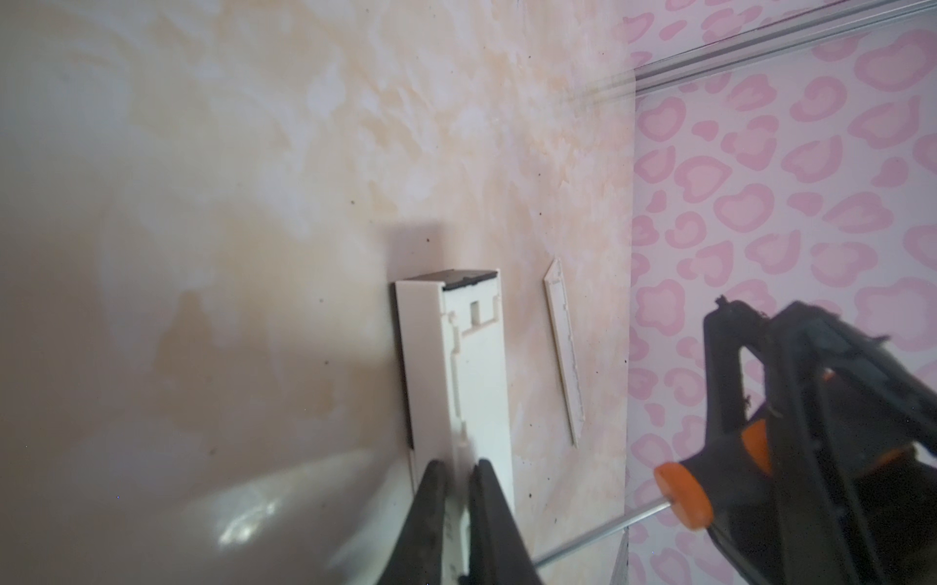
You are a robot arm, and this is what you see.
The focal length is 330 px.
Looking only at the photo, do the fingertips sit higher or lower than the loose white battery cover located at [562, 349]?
lower
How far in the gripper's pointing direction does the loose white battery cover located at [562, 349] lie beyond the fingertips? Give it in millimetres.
about 130 mm
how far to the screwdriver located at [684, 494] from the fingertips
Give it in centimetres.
about 7.6 cm
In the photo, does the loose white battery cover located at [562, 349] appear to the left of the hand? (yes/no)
no
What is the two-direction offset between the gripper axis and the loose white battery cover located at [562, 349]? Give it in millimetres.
79 mm to the right / 52 mm down
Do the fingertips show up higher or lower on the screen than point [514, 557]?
higher
